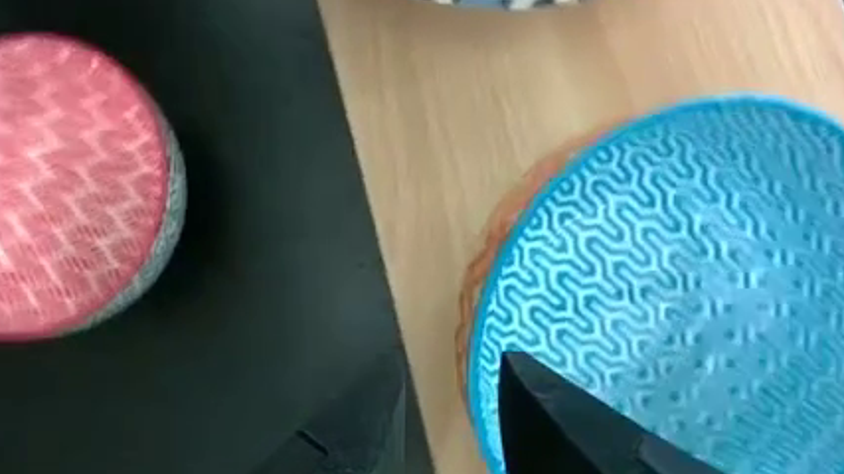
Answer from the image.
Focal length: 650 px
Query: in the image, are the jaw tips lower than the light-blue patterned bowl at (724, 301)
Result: Yes.
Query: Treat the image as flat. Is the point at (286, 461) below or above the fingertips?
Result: In the image, the point at (286, 461) is below the fingertips.
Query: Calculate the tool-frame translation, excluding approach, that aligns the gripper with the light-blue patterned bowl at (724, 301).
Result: It's 89 mm to the right and 20 mm down.
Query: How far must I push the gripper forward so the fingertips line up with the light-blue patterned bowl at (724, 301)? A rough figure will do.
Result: About 89 mm.
